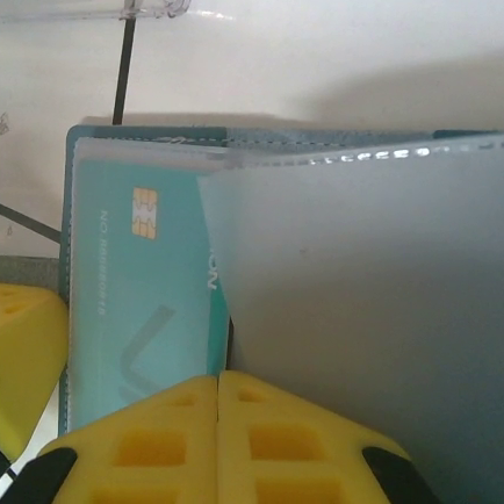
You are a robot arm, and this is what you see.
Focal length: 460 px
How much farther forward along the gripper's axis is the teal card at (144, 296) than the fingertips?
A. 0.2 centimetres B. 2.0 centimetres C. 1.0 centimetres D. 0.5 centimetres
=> B
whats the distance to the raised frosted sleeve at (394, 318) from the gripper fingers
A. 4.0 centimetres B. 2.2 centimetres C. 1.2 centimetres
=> A
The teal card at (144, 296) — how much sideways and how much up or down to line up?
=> 1.7 centimetres left, 1.1 centimetres up
